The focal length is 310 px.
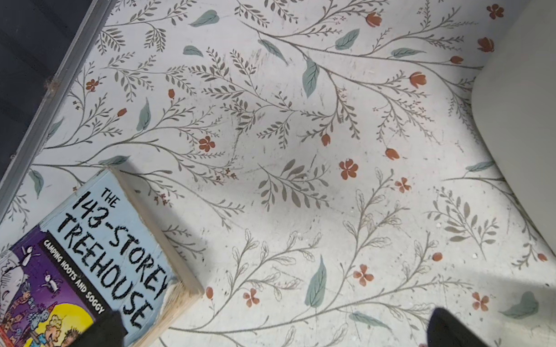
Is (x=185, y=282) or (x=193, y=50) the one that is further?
(x=193, y=50)

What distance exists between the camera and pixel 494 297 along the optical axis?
0.759ft

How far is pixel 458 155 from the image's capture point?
0.260 meters

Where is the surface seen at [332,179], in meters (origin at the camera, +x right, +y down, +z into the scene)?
(0.046, 0.004, 0.262)

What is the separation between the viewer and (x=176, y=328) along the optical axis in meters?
0.240

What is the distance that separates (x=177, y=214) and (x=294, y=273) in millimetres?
108

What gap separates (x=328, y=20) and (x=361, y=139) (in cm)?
12.5

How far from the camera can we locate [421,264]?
24.0cm

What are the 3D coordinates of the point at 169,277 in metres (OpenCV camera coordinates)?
(-0.074, 0.066, 0.214)

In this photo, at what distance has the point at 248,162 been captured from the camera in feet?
0.888

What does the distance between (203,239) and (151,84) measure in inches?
6.11

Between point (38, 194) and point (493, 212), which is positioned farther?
point (38, 194)

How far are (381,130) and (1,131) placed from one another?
39.2 centimetres

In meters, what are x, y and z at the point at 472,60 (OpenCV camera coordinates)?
(0.181, -0.099, 0.283)

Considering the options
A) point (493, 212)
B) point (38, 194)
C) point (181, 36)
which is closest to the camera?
point (493, 212)

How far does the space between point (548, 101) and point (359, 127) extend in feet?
0.417

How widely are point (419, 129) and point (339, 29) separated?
0.121 m

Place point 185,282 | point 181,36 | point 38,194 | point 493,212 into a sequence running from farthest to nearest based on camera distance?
point 181,36, point 38,194, point 493,212, point 185,282

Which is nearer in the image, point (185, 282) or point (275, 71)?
point (185, 282)

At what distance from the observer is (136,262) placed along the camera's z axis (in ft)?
0.741

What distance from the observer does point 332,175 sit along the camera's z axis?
0.263 meters

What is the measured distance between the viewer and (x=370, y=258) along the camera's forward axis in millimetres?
244

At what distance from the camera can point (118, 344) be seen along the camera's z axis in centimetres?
9.5
